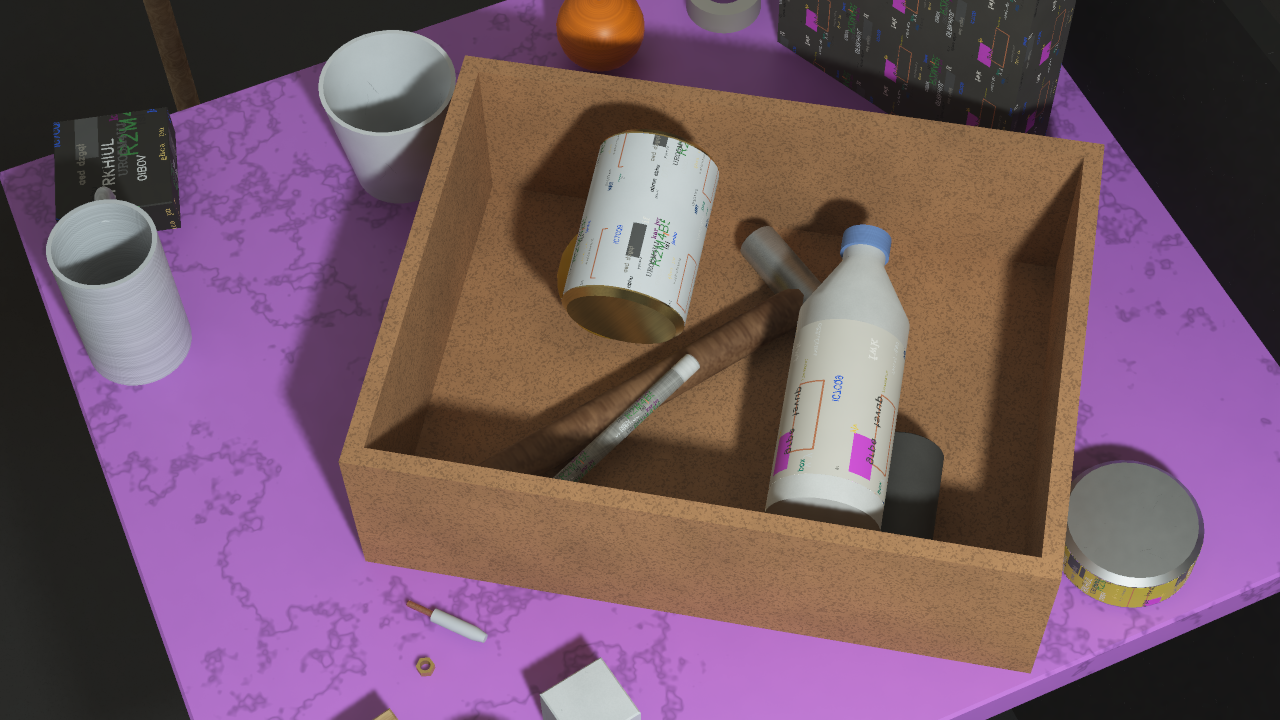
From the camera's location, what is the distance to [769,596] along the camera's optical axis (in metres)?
1.226

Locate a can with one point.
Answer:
(1131, 534)

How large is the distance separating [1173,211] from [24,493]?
1.331 meters

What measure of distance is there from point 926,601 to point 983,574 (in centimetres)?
5.0

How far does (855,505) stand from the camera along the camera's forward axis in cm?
119.8

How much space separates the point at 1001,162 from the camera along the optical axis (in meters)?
1.316

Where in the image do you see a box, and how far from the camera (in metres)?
(119, 163), 1.422 metres

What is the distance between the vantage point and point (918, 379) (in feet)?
4.431

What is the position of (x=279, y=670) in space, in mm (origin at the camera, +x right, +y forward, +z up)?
(-211, 1253, -182)

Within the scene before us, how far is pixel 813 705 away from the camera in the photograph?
123.6 cm

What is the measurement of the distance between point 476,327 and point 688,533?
264 mm

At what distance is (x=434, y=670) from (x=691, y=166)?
0.332 metres

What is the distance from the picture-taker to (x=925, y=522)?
125.1cm

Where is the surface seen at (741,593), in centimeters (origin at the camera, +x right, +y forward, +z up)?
(5.8, 123.0, -13.4)

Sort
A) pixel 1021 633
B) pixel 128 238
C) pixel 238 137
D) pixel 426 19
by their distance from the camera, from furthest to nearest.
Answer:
pixel 426 19 → pixel 238 137 → pixel 128 238 → pixel 1021 633

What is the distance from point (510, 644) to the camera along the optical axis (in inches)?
49.60

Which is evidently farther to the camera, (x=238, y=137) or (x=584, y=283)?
(x=238, y=137)

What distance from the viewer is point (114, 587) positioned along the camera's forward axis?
2.196m
